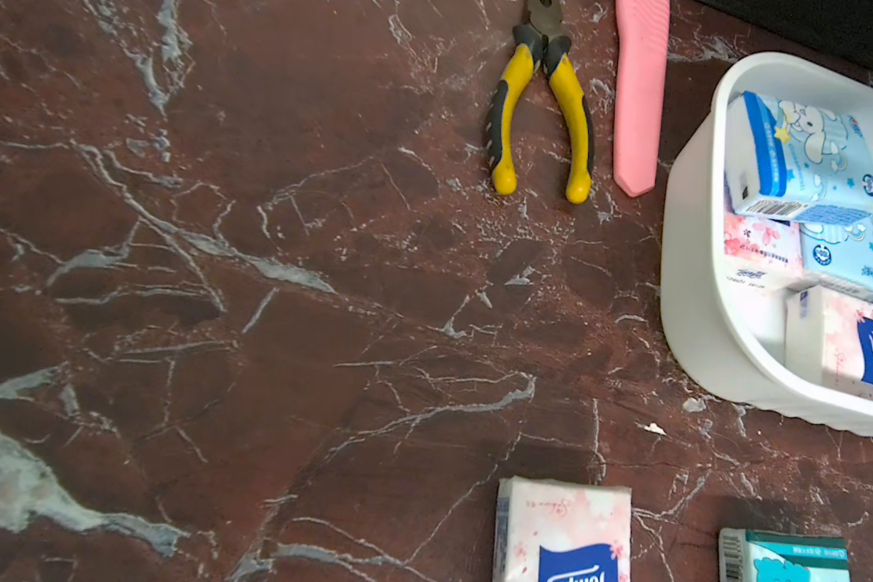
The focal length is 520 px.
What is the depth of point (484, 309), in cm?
24.7
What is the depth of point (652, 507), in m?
0.24
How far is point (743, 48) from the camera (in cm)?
35.4
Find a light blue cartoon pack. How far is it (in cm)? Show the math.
Pixel: (801, 159)
Opposite edges: (795, 219), (811, 106)
Apparent size = √((811 − 795)² + (219 − 106)²) = 114 px
Real size ≈ 5.4 cm
Distance from the camera = focal length × real size ÷ apparent size = 520 × 5.4 ÷ 114 = 24.6 cm
